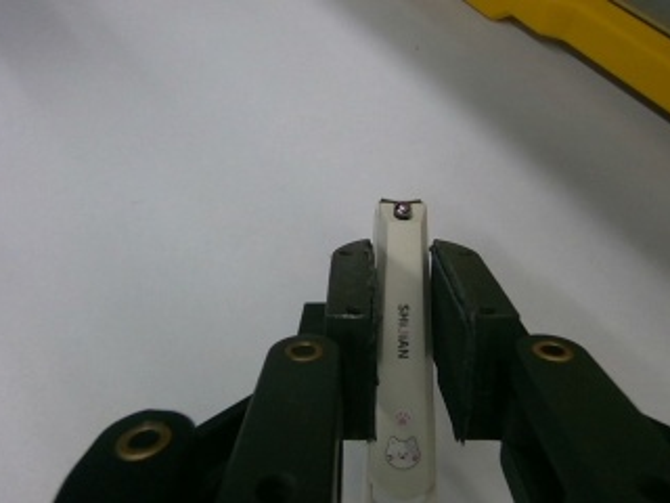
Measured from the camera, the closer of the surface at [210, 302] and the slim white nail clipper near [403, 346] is the slim white nail clipper near [403, 346].
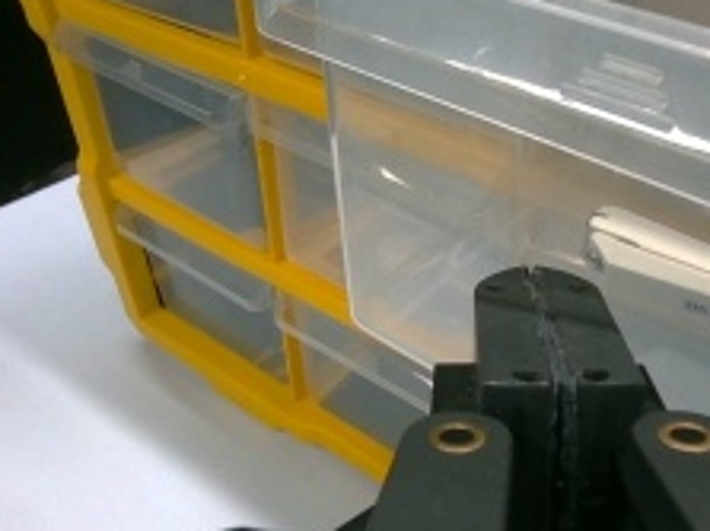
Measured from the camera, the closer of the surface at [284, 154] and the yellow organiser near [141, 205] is the surface at [284, 154].
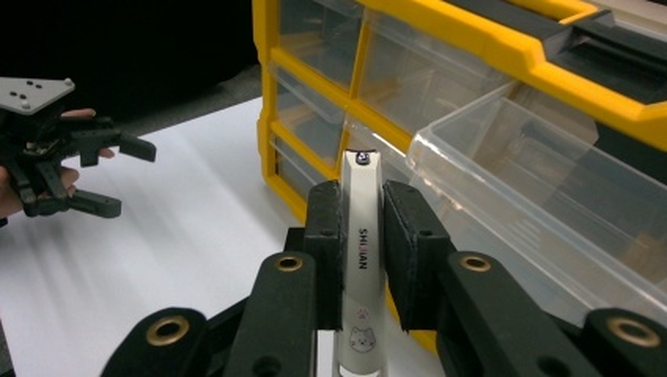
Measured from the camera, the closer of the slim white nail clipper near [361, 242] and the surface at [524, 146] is the slim white nail clipper near [361, 242].
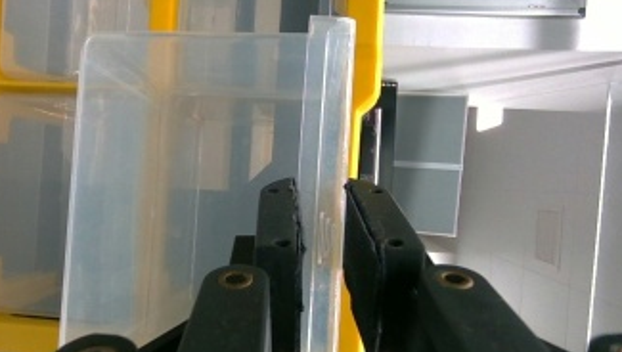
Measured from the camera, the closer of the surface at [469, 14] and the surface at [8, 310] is the surface at [8, 310].
